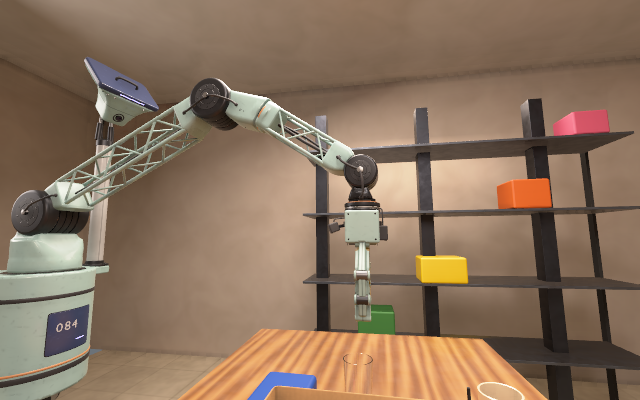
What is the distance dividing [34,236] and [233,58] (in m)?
2.02

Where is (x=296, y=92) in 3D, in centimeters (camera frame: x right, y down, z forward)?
(-23.9, -109.2, 297.5)

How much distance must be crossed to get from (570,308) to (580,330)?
174 millimetres

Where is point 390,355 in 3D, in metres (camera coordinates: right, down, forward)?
(0.237, 0.523, 0.986)

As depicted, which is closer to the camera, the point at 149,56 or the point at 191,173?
the point at 149,56

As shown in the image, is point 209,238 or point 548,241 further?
point 209,238

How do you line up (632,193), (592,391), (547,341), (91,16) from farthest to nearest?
(632,193)
(592,391)
(91,16)
(547,341)

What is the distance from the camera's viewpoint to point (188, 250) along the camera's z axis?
2.97 metres

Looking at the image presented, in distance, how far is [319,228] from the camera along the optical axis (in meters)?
2.03

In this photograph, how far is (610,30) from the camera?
2.13m

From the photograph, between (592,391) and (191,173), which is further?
(191,173)

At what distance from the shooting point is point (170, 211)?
305.8 cm

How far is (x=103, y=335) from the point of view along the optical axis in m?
3.02

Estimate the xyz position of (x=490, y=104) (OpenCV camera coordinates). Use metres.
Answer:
(1.533, -0.859, 2.634)

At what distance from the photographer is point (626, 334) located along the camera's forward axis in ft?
7.40

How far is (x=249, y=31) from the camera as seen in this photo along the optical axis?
2.11 metres

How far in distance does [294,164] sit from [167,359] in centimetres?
219.1

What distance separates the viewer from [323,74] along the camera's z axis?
105.46 inches

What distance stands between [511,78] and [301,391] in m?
3.09

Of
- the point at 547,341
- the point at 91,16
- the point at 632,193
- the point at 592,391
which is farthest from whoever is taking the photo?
the point at 632,193

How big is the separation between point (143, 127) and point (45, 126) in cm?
277.9

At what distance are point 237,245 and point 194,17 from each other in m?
1.91

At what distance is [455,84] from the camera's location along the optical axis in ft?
8.89
